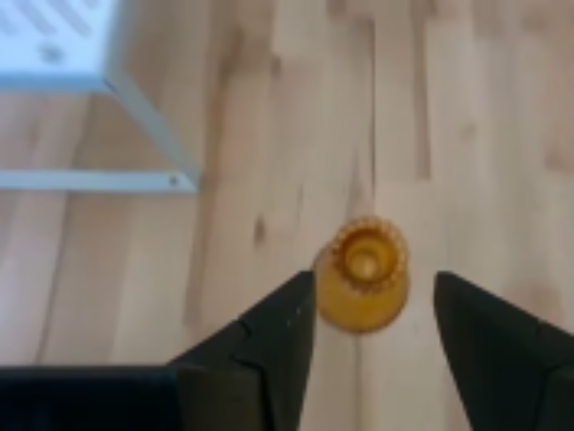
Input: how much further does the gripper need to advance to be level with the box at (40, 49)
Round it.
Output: 9 centimeters.
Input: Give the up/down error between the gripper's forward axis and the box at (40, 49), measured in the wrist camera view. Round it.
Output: 7 centimeters up.
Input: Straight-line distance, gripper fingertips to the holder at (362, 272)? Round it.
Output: 8 centimeters.
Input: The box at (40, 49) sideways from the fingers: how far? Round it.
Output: 14 centimeters left.
